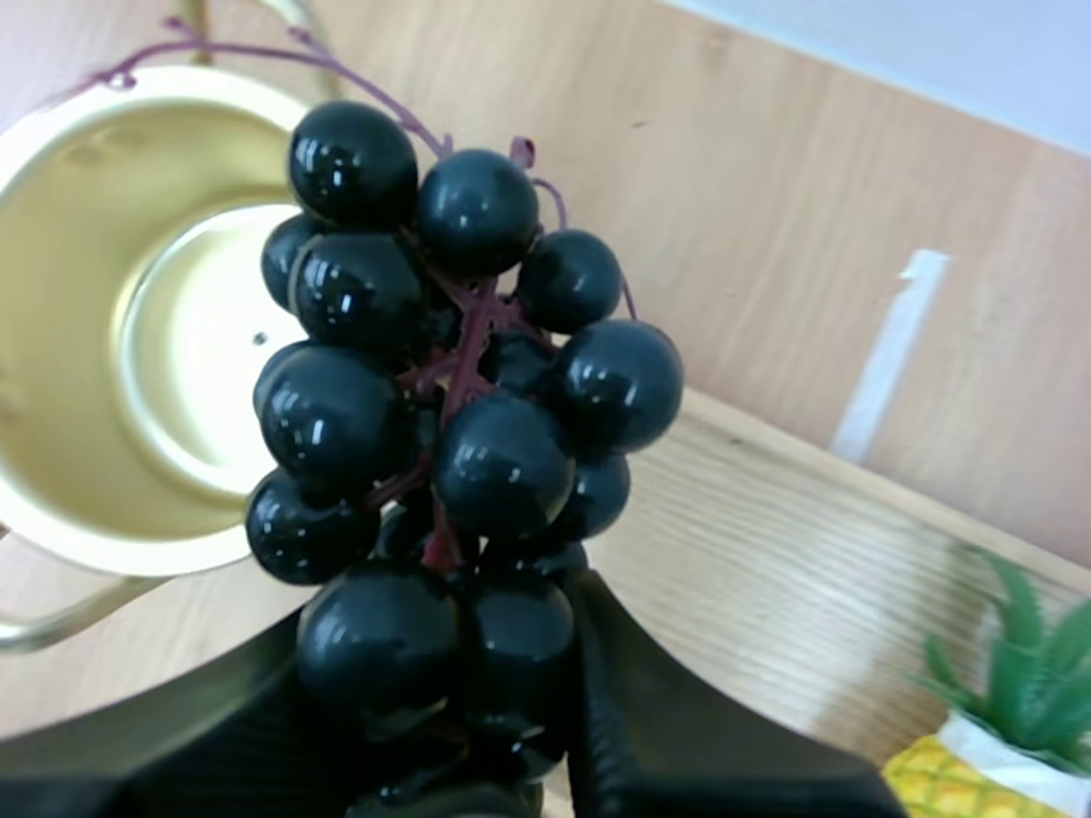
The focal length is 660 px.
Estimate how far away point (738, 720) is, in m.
0.06
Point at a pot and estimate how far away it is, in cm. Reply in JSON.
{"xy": [101, 256], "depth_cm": 25.9}
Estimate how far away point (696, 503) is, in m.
0.25
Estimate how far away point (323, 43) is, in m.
0.29
